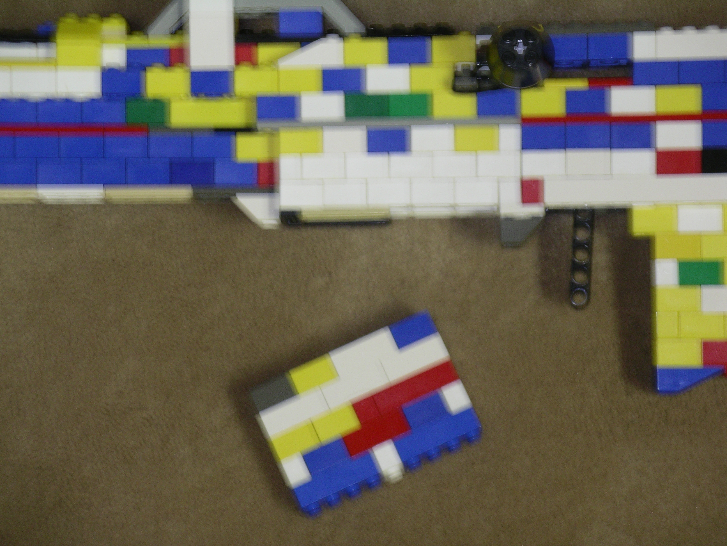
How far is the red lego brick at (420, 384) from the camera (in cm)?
119.7
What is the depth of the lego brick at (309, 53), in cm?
120.4
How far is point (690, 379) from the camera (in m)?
1.19
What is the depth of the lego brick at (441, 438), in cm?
120.8
